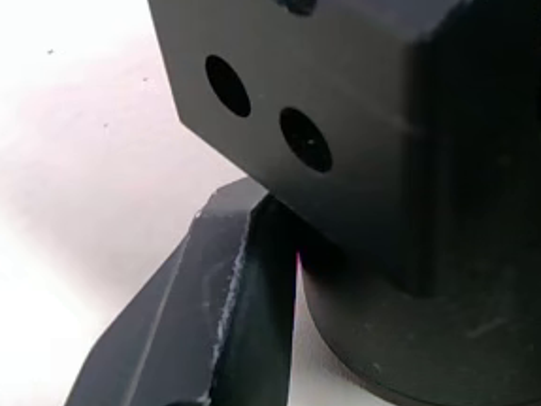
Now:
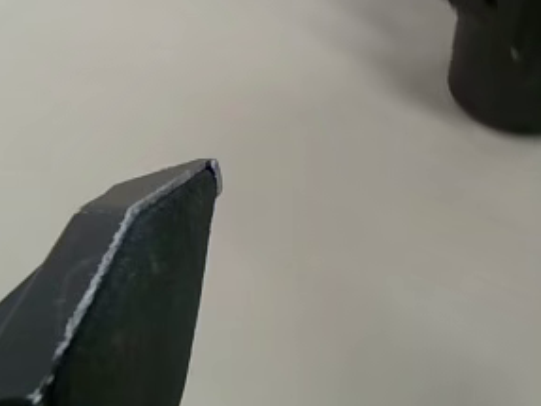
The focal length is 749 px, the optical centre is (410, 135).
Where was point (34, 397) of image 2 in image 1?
on the gripper
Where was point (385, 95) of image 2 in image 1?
hidden
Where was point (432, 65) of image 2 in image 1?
hidden
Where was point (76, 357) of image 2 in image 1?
on the gripper
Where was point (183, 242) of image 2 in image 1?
on the gripper
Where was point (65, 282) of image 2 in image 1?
on the gripper
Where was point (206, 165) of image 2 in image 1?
on the gripper
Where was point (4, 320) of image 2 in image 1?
on the gripper
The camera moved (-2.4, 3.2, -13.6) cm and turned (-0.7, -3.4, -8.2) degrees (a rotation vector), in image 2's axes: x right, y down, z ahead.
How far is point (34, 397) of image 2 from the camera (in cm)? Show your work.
Same point in image 1: it moves with the camera, so can't triangulate
Depth ~ 5.7 cm
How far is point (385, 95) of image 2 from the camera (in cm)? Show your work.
Same point in image 1: hidden, so can't triangulate
Depth ~ 24.0 cm
